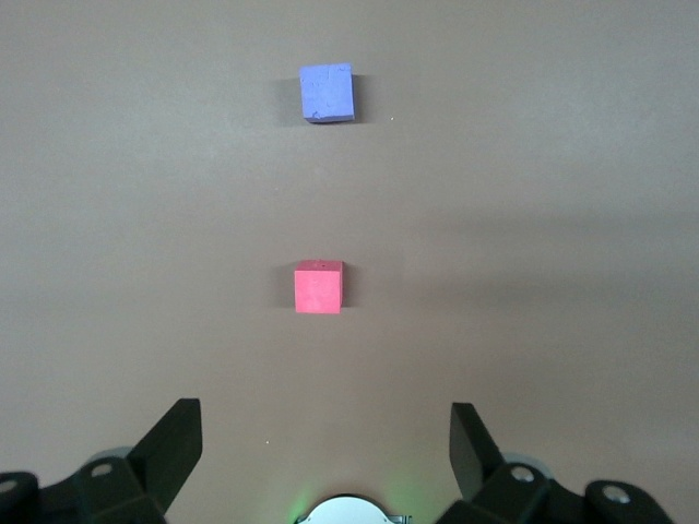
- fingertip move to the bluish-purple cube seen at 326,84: left: 0.022 m, up: 0.248 m, forward: 0.361 m
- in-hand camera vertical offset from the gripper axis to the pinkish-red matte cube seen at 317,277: up: 0.013 m
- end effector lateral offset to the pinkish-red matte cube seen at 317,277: left: 0.037 m
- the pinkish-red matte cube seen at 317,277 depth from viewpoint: 0.556 m
